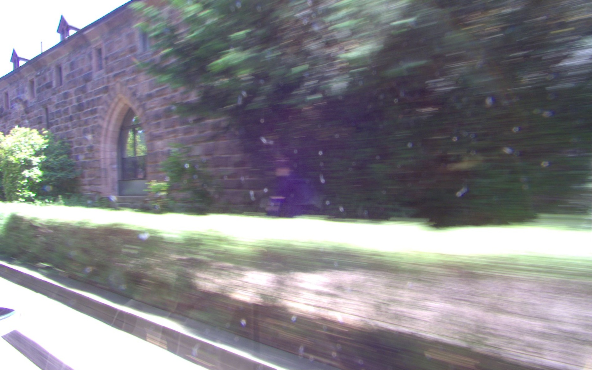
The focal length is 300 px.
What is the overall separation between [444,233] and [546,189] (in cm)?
276

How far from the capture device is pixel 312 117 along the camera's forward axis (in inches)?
243

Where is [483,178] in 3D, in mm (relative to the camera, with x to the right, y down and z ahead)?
(2985, -177, 4825)

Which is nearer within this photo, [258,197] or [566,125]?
[566,125]

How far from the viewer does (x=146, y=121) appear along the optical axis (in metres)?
13.0

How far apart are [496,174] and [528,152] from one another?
563 millimetres

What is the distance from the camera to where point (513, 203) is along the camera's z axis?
449 centimetres

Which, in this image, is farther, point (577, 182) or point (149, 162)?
point (149, 162)

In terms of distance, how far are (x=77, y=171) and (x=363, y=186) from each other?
16.2 meters

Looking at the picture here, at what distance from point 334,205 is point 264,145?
9.89 ft

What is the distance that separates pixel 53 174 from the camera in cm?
1531

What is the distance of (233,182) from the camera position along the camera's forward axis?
34.2 ft

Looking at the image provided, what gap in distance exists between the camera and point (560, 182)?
4277 millimetres

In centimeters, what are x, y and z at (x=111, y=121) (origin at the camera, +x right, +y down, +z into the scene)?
(-902, -327, 1479)

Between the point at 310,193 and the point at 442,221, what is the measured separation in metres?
3.78

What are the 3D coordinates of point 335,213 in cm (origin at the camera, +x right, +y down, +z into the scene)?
(77, 44, 595)

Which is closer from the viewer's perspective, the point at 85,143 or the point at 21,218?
the point at 21,218

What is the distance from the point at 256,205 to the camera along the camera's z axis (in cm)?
999

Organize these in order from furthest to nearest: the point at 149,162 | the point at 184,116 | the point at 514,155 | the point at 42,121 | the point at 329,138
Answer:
the point at 42,121, the point at 149,162, the point at 184,116, the point at 329,138, the point at 514,155

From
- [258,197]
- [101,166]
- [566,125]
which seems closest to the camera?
[566,125]

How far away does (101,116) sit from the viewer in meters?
14.9

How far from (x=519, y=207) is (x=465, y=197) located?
2.37 feet

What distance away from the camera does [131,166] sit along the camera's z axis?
14712mm
